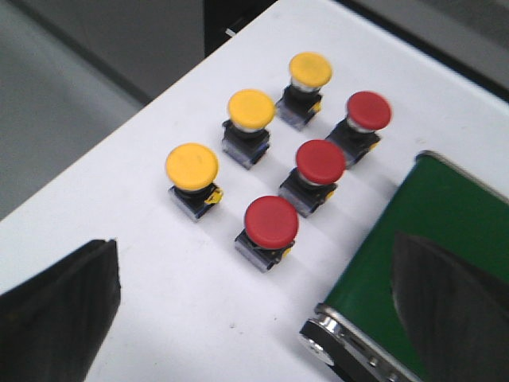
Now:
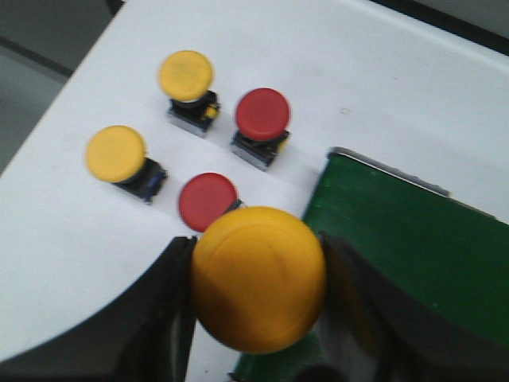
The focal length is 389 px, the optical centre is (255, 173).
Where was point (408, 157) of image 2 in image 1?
hidden
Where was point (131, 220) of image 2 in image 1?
[228, 182]
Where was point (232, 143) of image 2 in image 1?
[327, 138]
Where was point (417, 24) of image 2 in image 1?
[486, 90]
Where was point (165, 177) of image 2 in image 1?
[262, 155]
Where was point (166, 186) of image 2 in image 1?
[261, 163]
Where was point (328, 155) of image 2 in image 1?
[417, 157]
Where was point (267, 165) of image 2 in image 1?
[353, 162]
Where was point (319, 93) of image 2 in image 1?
[399, 122]
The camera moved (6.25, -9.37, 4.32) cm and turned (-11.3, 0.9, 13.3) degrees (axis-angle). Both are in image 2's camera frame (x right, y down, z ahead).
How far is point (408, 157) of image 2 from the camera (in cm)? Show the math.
Match in image 1: hidden, so can't triangulate
Depth ≈ 33.2 cm
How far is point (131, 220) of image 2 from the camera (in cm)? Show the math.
Match in image 1: (228, 182)
Lens distortion: small
Without the rotation = (228, 182) rotated by (11.3, -0.9, -13.3) degrees = (215, 112)
Parallax in y = 112 − 220 = -108 px
Pixels from centre = 112 − 173 = -61 px
Depth = (focal length × move down − pixels from centre × move ahead) / parallax = (389 × (-9.37) − (-61) × 4.32) / (-108) = (-3644.93 − (-263.52)) / (-108) = -3381.41 / (-108) = 31.3 cm
